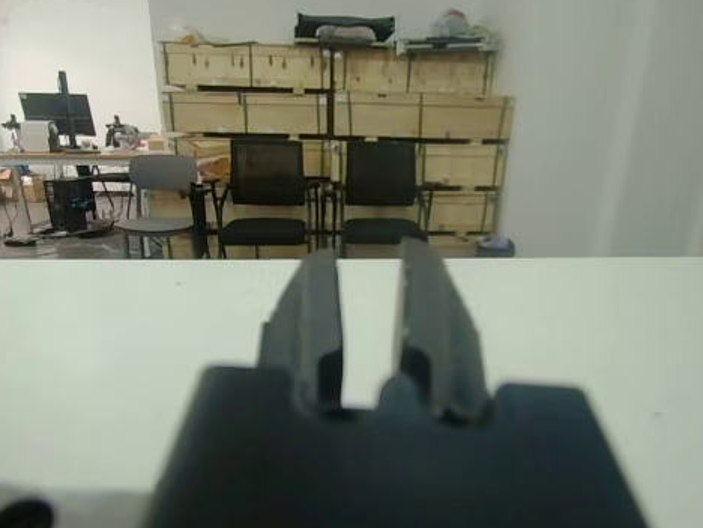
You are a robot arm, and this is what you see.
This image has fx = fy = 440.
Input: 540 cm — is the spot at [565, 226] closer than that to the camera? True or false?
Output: true
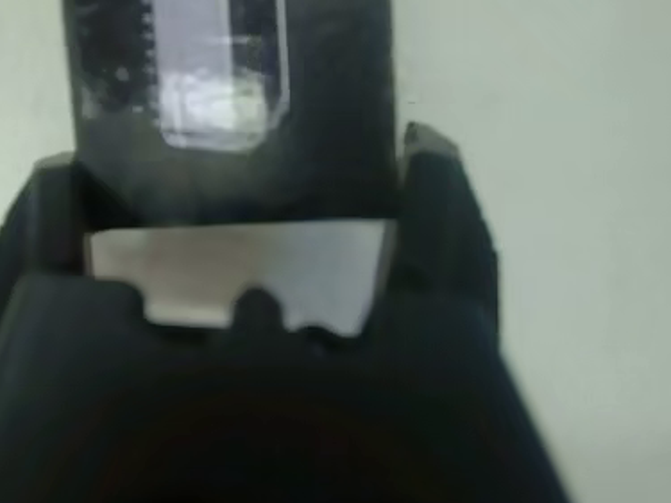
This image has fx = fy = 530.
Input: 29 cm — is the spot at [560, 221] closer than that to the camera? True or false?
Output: true
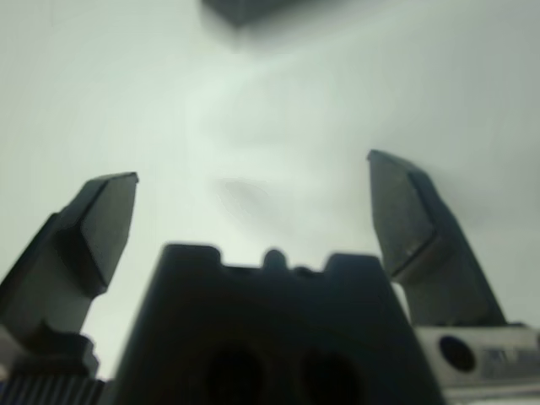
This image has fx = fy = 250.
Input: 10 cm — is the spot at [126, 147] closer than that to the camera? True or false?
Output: false
